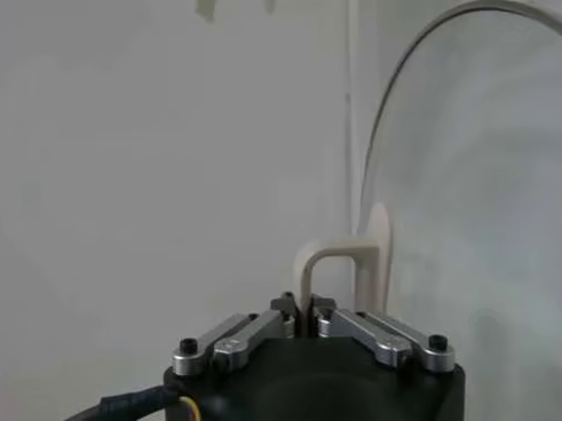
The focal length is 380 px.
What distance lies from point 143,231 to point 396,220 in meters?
0.421

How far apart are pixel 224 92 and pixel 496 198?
1.510 ft

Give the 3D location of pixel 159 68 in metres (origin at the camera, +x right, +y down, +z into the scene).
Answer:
(-0.188, -0.221, 0.583)

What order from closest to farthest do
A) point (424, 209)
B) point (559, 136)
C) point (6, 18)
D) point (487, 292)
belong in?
1. point (559, 136)
2. point (487, 292)
3. point (424, 209)
4. point (6, 18)

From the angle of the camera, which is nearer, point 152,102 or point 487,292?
point 487,292

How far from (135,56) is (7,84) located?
20.6cm

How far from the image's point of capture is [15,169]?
608 millimetres

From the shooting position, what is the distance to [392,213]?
42.2 cm

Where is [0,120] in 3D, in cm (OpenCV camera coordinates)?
(-44.5, -14.2, 59.3)

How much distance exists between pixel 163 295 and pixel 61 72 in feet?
1.290

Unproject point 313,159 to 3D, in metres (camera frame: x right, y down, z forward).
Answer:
(0.052, -0.083, 0.614)

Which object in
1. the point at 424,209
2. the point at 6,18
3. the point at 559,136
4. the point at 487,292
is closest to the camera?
the point at 559,136

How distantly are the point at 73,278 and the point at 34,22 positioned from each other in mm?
410

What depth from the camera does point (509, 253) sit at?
0.717ft

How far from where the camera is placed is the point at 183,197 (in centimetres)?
62.1

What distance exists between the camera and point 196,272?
645mm

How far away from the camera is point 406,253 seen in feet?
1.248

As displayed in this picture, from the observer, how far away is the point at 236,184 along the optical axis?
2.029 ft

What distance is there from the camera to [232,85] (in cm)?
59.0

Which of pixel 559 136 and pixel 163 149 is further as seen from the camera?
pixel 163 149

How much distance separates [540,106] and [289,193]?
0.450 m

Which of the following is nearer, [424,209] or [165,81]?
[424,209]

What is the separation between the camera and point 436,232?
1.027 ft
